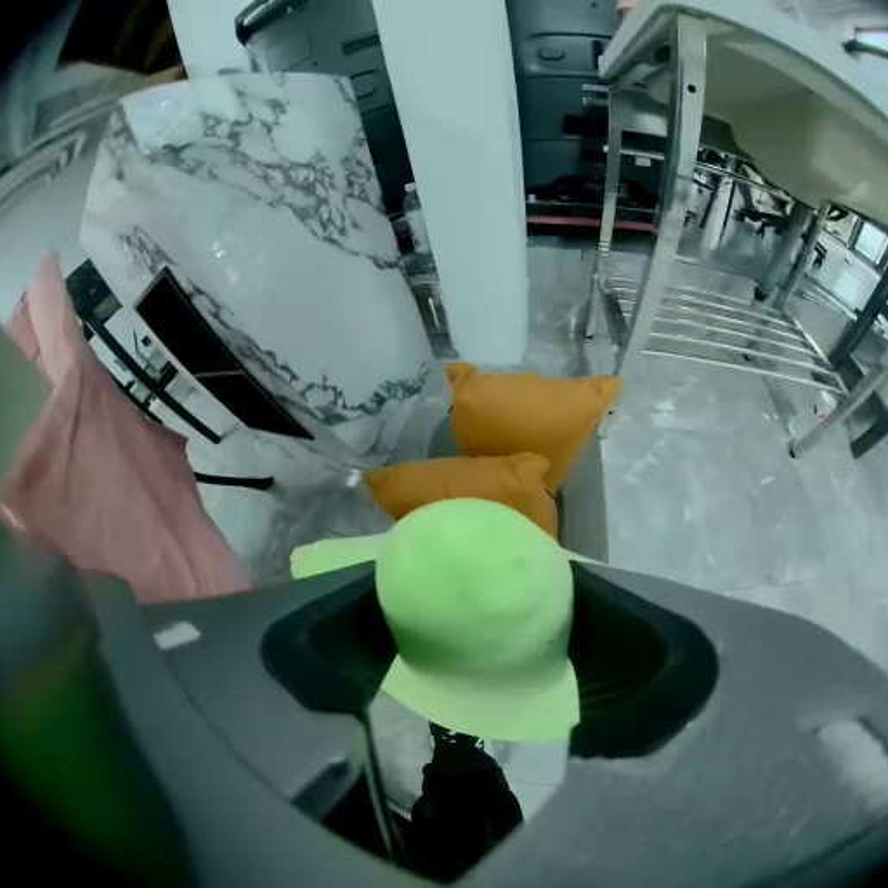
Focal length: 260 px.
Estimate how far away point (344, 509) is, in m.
0.602
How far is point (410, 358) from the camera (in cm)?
71.7
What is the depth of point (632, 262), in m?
0.628
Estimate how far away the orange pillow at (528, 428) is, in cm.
29.3
